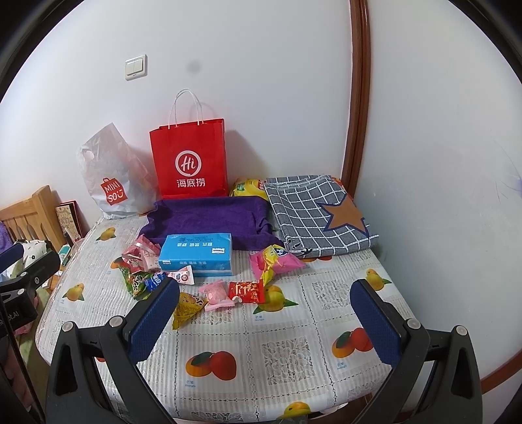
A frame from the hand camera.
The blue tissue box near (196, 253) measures 92 millimetres across.
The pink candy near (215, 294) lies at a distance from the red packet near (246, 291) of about 59 millimetres.
